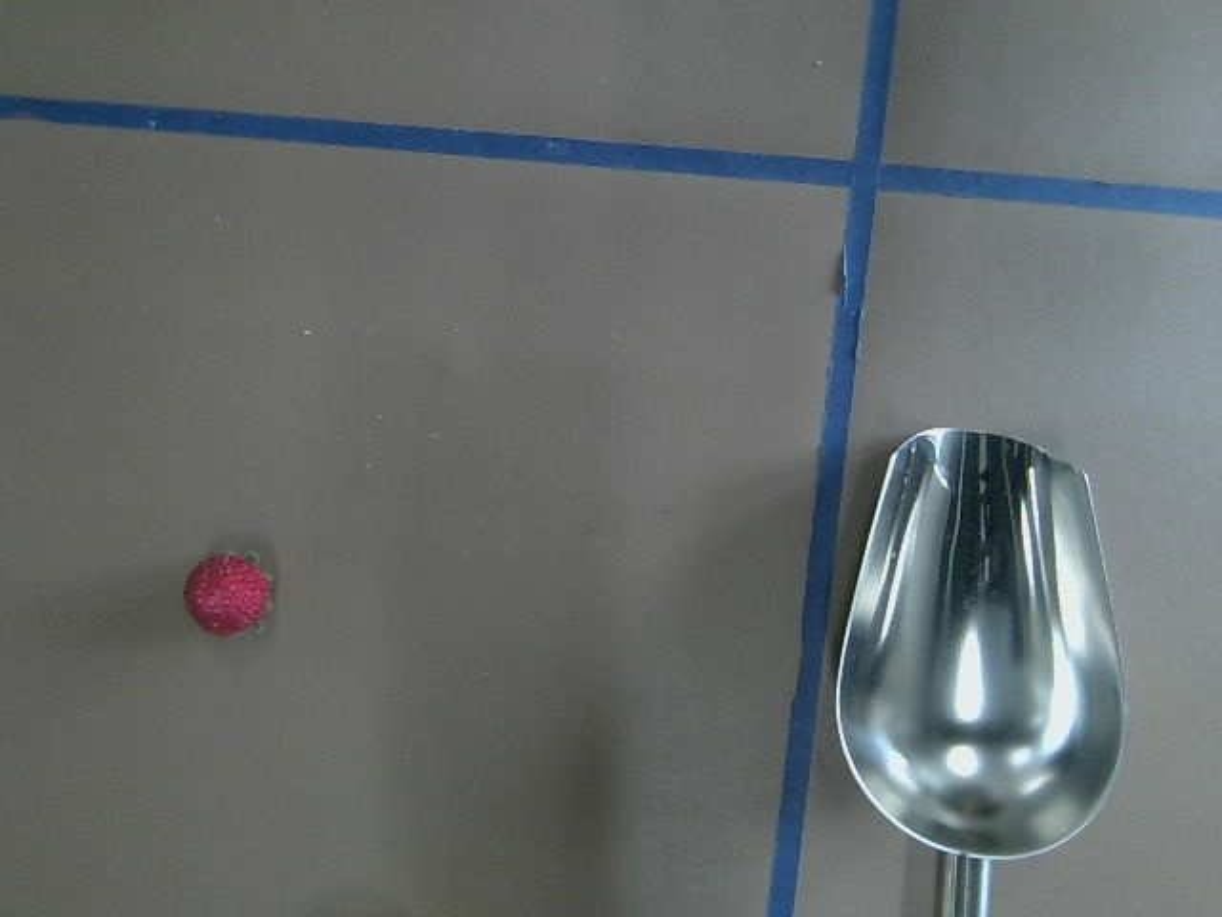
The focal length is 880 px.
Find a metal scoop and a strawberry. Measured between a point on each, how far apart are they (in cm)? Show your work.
Metal scoop: pixel (978, 686), depth ≈ 31.3 cm
Strawberry: pixel (226, 593), depth ≈ 33.7 cm
Gap across the image ≈ 27.9 cm
Depth gap = 33.7 - 31.3 = 2.4 cm
Straight-line distance = √(gap across the image² + depth gap²) = √(27.9² + 2.4²) = 28.0 cm
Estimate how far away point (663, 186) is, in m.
0.343
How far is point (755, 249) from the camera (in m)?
0.341
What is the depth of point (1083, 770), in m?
0.299
